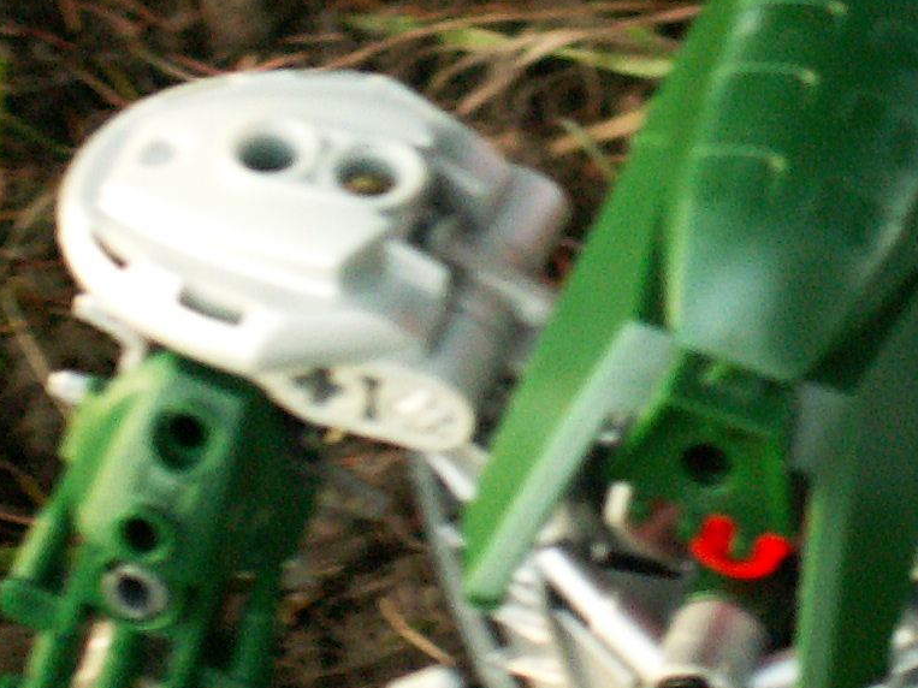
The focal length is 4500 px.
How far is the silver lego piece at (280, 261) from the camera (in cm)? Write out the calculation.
Endpoints: (86, 141), (534, 334)
Physical size ≈ 3.5 cm
Size in the image = √((534 − 86)² + (334 − 141)²) = 488 px
Depth = focal length × physical size / size in the image = 4500 × 3.5 / 488 = 32.3 cm
